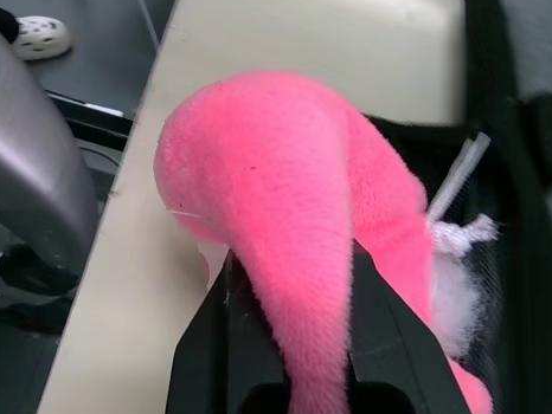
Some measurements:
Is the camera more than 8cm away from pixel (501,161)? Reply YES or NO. YES
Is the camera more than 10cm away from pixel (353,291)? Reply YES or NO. NO
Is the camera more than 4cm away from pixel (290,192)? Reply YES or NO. YES
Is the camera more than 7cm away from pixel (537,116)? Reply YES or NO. YES
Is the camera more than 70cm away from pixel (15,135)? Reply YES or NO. NO
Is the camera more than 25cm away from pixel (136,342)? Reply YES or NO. NO
